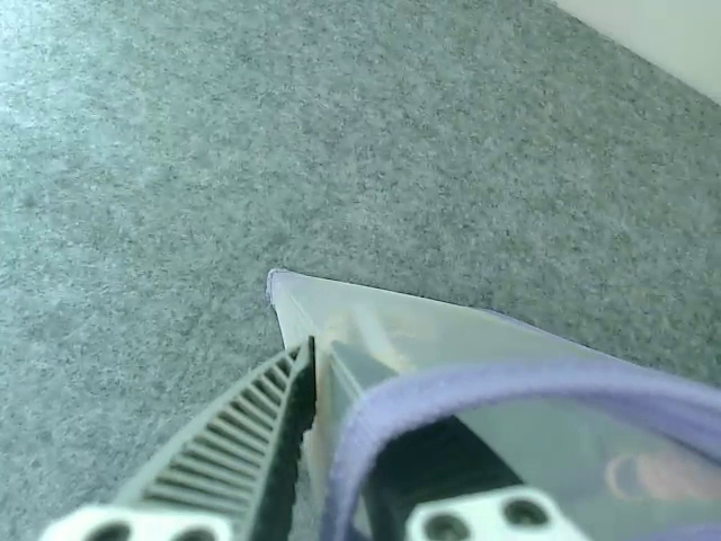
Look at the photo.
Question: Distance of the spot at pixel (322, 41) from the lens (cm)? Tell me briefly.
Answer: From where the picture was taken, the spot at pixel (322, 41) is about 33.2 centimeters away.

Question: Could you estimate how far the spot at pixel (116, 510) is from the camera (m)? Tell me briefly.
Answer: The distance between the lens and the spot at pixel (116, 510) is 0.077 meters.

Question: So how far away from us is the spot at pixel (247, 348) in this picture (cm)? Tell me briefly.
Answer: In camera coordinates, the spot at pixel (247, 348) has a depth of 26.6 centimeters.

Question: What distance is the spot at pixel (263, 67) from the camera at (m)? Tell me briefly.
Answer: From the viewpoint of this photo, the spot at pixel (263, 67) is 0.315 meters away.

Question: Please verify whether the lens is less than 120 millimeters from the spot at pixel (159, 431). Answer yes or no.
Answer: No

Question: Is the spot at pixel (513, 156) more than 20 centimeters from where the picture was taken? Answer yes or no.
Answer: Yes

